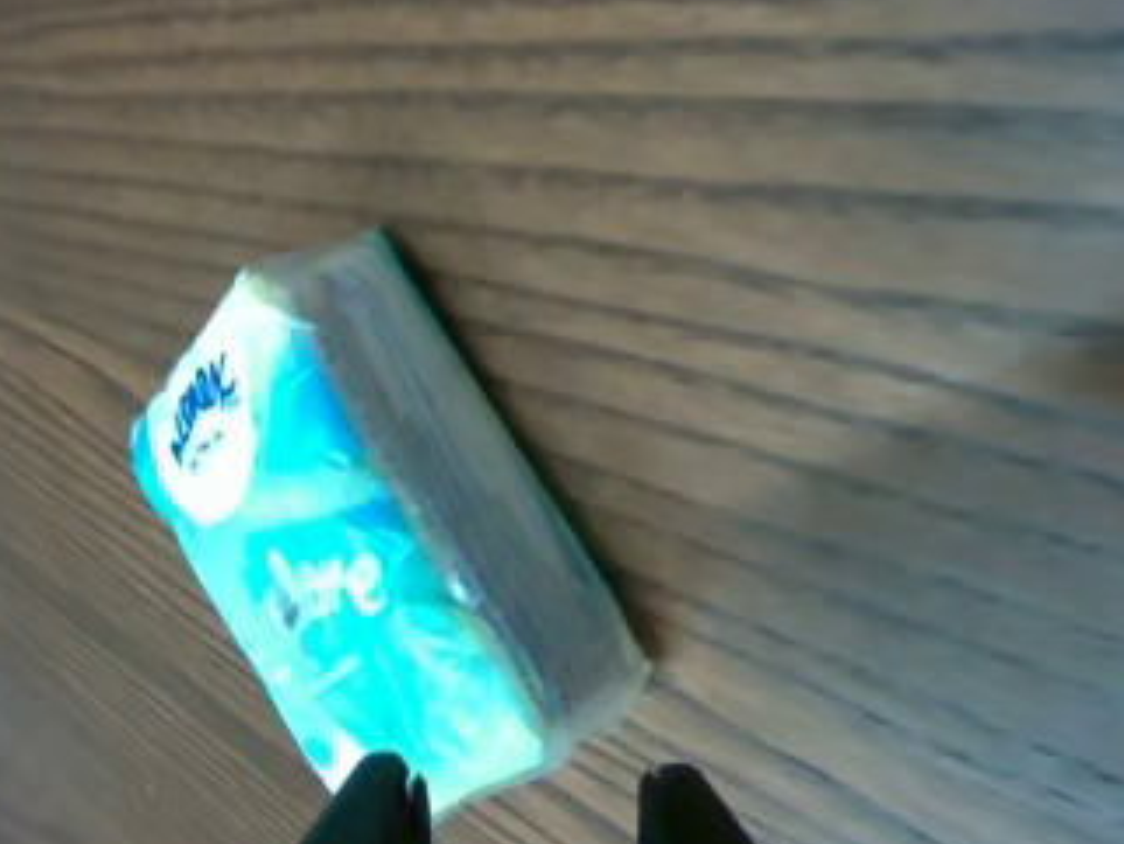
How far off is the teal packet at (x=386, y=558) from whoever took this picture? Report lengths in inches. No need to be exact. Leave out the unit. 6
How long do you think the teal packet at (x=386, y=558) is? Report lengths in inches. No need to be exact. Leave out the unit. 3
